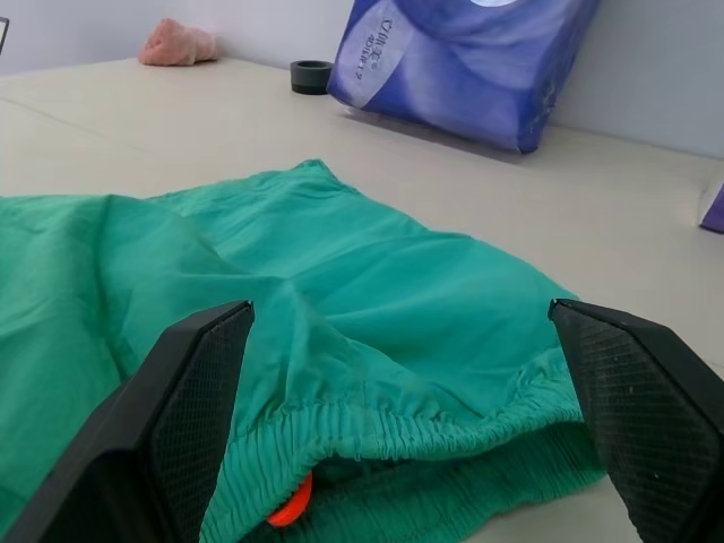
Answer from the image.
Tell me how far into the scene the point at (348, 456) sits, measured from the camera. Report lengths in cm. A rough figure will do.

12 cm

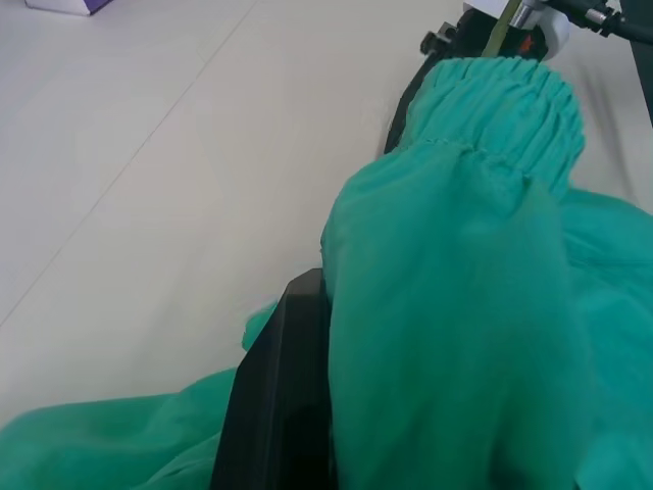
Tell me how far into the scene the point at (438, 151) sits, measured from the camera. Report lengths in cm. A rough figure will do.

8 cm

